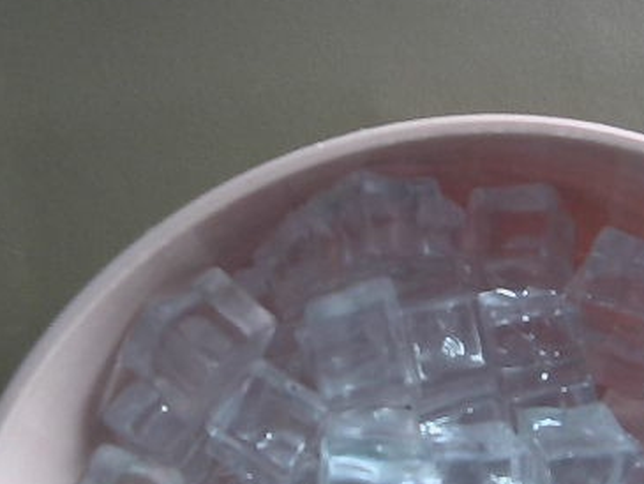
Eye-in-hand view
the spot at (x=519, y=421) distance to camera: 8 in
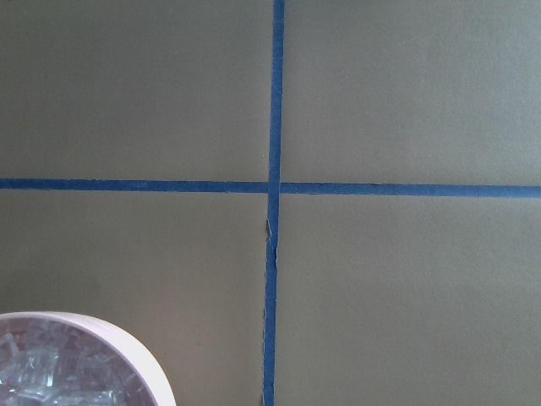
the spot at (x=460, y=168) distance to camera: 14 in
